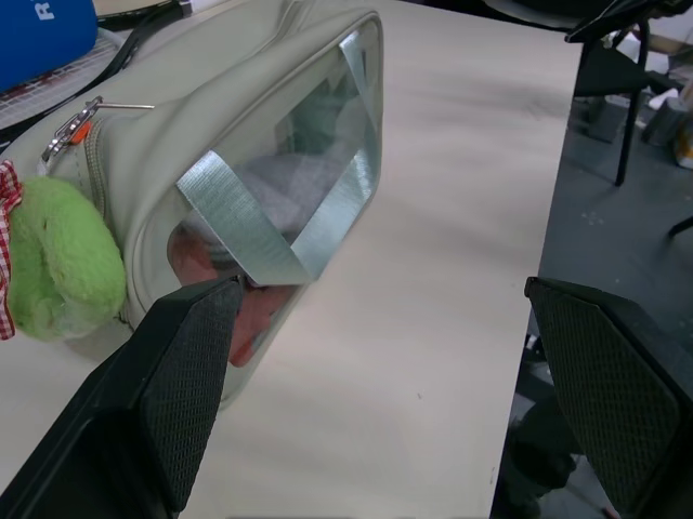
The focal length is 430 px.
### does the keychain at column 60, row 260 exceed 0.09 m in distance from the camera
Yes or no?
Yes.

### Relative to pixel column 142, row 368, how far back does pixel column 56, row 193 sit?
0.078 m.

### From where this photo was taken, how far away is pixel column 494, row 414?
0.248 m.

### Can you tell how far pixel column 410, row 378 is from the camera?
0.260 m.

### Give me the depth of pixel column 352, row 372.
0.262 m.

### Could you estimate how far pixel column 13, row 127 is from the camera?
0.375 m.

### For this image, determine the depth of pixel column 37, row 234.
0.138 m.

